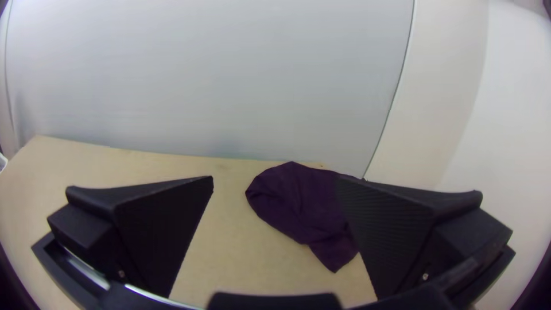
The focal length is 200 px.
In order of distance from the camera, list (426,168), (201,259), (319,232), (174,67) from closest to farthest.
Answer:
(201,259) → (319,232) → (174,67) → (426,168)

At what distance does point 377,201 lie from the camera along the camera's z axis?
6.6cm

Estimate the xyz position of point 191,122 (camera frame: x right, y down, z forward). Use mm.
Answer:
(-239, -25, 522)

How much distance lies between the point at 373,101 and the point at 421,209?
0.674 m

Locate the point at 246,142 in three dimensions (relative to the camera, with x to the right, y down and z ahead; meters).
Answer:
(-0.088, 0.032, 0.588)

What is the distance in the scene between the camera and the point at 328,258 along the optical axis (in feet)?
0.916

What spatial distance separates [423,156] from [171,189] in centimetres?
71.9

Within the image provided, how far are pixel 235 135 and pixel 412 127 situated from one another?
60.4 centimetres

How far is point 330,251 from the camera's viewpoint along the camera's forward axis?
28.0cm

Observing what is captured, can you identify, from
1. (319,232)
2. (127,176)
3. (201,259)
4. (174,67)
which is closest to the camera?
(201,259)

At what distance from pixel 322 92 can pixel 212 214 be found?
44.7cm

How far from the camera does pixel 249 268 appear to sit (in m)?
0.265

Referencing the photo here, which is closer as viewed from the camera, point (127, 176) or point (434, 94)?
point (127, 176)

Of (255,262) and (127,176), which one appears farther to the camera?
(127,176)

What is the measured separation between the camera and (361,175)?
31.44 inches

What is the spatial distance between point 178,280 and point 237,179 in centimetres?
28.8

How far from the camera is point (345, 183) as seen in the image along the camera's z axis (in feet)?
0.306

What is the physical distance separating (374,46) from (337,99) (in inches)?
8.75

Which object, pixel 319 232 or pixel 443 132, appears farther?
pixel 443 132

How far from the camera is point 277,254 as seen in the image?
30.1 cm

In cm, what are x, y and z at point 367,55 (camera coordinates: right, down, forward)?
(28.9, -24.0, 54.6)

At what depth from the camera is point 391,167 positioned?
0.669m

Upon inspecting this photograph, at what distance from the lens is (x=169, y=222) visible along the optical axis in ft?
0.204
